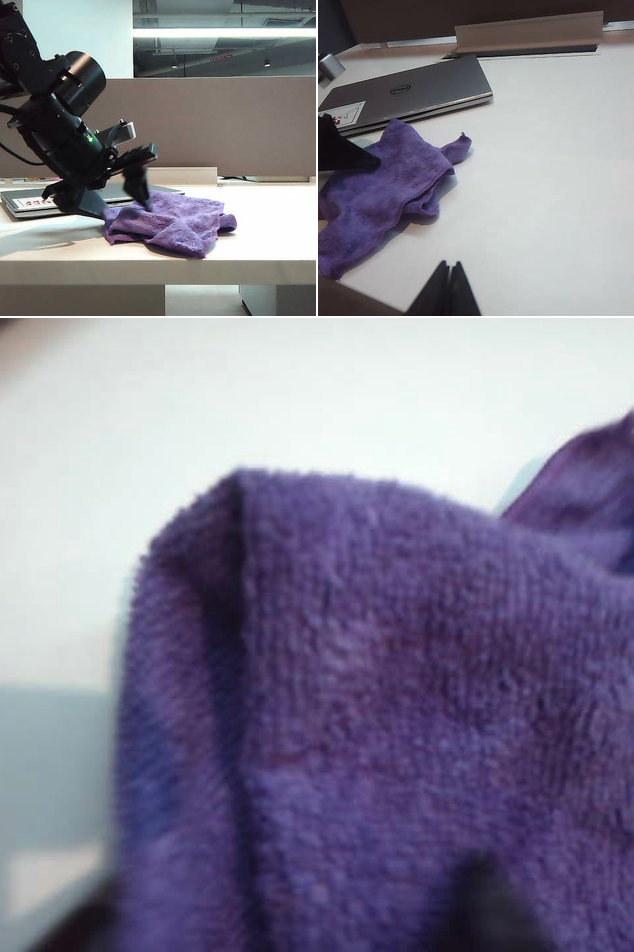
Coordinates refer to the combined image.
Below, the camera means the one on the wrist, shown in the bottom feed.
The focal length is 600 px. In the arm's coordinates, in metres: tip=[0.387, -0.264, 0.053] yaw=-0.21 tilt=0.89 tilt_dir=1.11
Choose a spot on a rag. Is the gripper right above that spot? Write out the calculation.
Rag: at (434, 689)
Where the gripper would land: (306, 876)
Error right in the image ~ 0.017 m
Error up in the image ~ 0.029 m
Image right, in the arm's axes = (cos(yaw), sin(yaw)) = (cos(-0.21), sin(-0.21)) = (0.978, -0.208)
Image up, in the arm's axes = (-sin(yaw), cos(yaw)) = (0.208, 0.978)
Move = error right * image right + error up * image up = 0.017 * (0.978, -0.208) + 0.029 * (0.208, 0.978) = (0.023, 0.025) m
Goal = tip + move = (0.387, -0.264) + (0.023, 0.025) = (0.410, -0.239) m
Length of the move = sqrt(0.023**2 + 0.025**2) = 0.034 m
Lined up (within 0.02 m)? 0.034 >= 0.02, so no
